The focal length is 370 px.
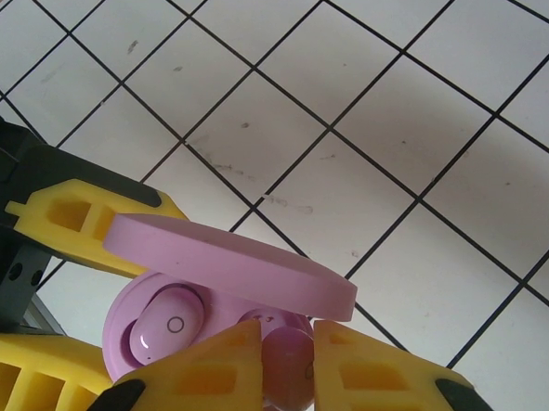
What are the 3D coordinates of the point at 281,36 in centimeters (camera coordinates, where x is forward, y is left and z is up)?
(36.3, -0.7, 16.8)

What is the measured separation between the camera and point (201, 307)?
0.323 feet

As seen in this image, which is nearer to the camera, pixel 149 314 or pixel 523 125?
pixel 149 314

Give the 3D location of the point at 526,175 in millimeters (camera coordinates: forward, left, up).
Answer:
(293, -205, 24)

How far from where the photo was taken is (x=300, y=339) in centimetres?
8.4

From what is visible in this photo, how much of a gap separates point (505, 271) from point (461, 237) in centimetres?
4.1

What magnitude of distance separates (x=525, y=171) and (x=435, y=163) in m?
0.070

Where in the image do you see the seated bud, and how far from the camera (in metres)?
[159, 331], 0.092 metres

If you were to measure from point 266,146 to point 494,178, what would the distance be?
0.643ft

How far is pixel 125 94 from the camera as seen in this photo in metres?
0.379

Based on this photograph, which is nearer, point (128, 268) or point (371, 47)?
point (128, 268)

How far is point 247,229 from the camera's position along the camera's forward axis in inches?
12.73

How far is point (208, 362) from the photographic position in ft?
0.231

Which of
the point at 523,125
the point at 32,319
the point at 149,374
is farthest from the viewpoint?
the point at 32,319

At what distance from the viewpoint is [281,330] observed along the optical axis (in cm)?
8.6

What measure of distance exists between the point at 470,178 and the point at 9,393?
0.317 metres

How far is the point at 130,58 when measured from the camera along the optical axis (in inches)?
15.31

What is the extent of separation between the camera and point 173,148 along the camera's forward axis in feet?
1.165

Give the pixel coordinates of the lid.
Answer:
[227, 263]
